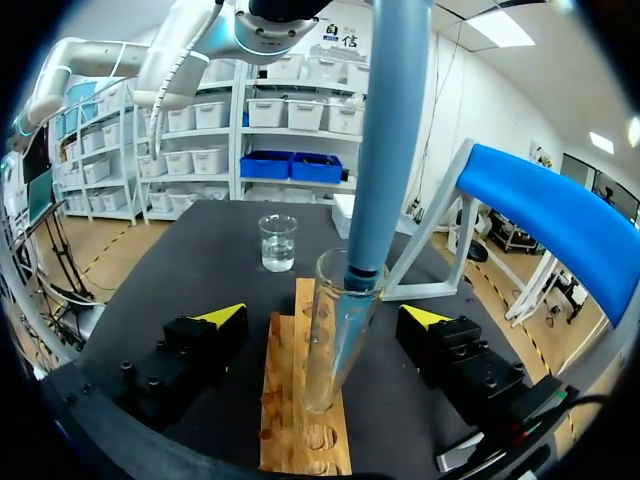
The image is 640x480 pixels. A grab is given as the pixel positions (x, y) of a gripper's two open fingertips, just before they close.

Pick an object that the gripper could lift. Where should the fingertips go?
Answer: [[253, 238], [302, 238]]

